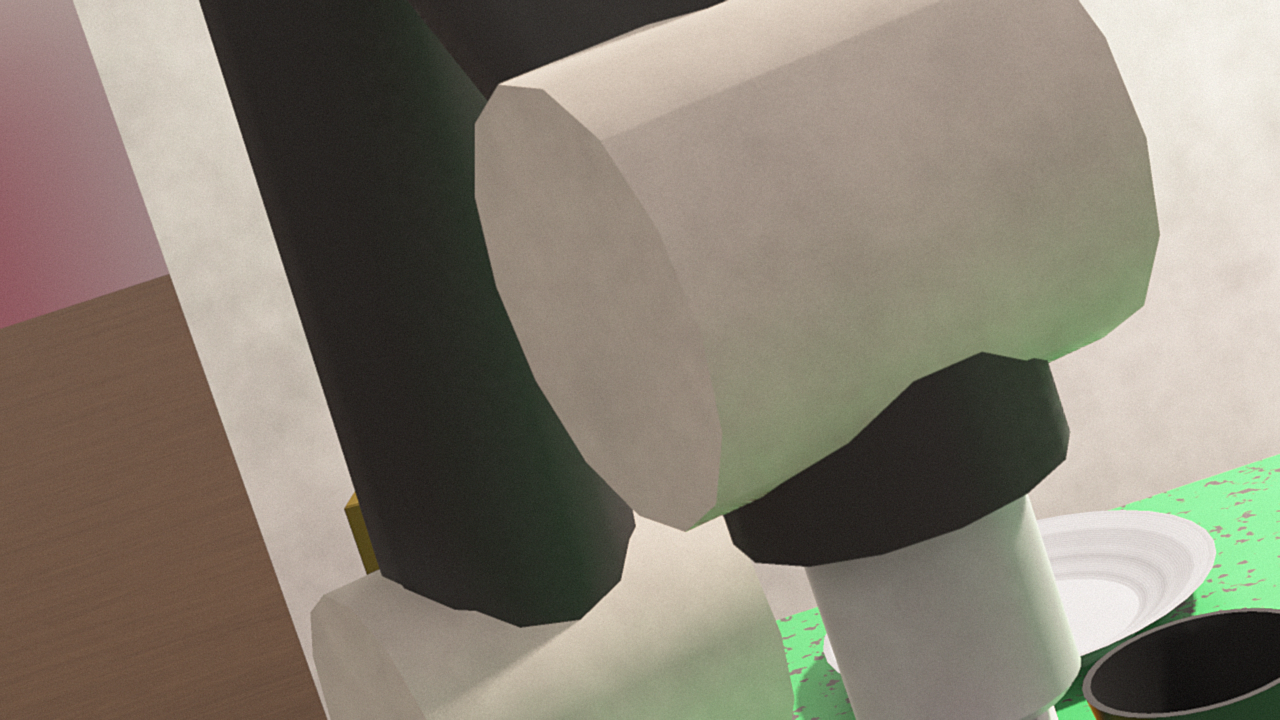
The point at 698,396 appears at a camera distance of 0.74 meters.
From the lens, the point at 208,601 is about 4.13 meters away.
The point at 1140,490 has a depth from the camera of 2.02 meters.
From the viewpoint of this photo, the point at 1155,670 is 1.32 meters away.
